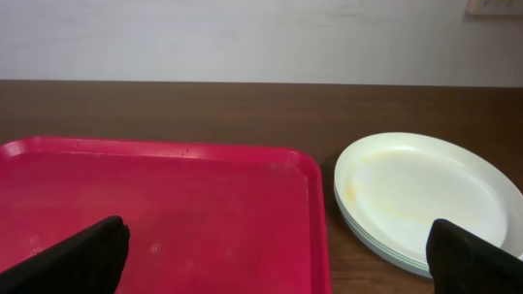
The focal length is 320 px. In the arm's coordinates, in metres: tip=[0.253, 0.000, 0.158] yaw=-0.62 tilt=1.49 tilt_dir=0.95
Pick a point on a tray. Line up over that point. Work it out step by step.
Tray: pixel (153, 212)
Spot straight below the gripper: below the picture
Offset right in the picture: about -0.127 m
Offset up in the picture: about 0.169 m
Picture right, in the arm's axes = (cos(yaw), sin(yaw)) = (cos(-0.62), sin(-0.62)) = (0.814, -0.581)
Picture up, in the arm's axes = (-sin(yaw), cos(yaw)) = (0.581, 0.814)
Move = offset right * picture right + offset up * picture up = -0.127 * (0.814, -0.581) + 0.169 * (0.581, 0.814) = (-0.005, 0.211) m
New position = tip + move = (0.253, 0.000) + (-0.005, 0.211) = (0.248, 0.211) m
Distance to move = sqrt((-0.005)^2 + 0.211^2) = 0.211 m
Lined up before the move (within 0.02 m)? 0.211 >= 0.02, so no
